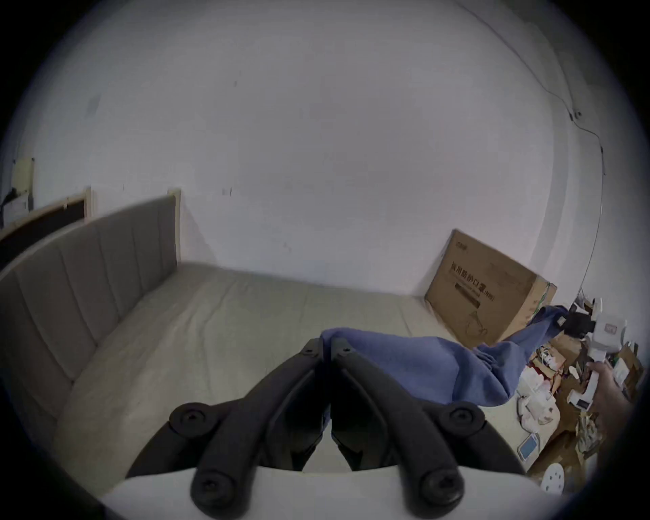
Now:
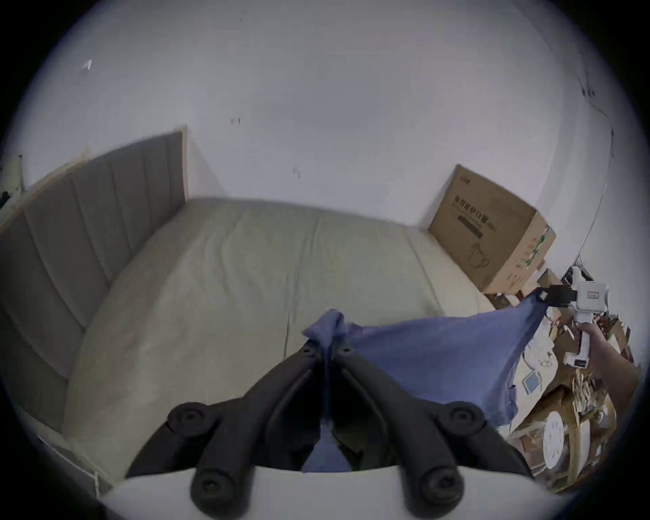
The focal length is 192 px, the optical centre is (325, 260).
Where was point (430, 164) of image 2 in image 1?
[425, 231]
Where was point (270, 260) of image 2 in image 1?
[253, 349]
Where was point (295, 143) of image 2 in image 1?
[286, 217]
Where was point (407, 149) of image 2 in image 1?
[401, 219]
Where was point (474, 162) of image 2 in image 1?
[470, 223]
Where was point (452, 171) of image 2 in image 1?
[448, 236]
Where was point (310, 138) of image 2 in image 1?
[301, 212]
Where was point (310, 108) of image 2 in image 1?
[302, 180]
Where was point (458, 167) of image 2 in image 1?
[454, 232]
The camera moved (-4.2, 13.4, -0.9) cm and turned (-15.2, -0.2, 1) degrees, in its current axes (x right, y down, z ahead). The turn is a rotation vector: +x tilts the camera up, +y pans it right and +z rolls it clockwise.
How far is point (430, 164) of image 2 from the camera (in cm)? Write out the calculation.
Same point in image 1: (425, 231)
Lens distortion: too large to triangulate
Depth by eye ≈ 91.7 cm
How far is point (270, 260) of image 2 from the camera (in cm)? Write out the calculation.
Same point in image 1: (253, 349)
Lens distortion: too large to triangulate
Depth by eye ≈ 59.7 cm
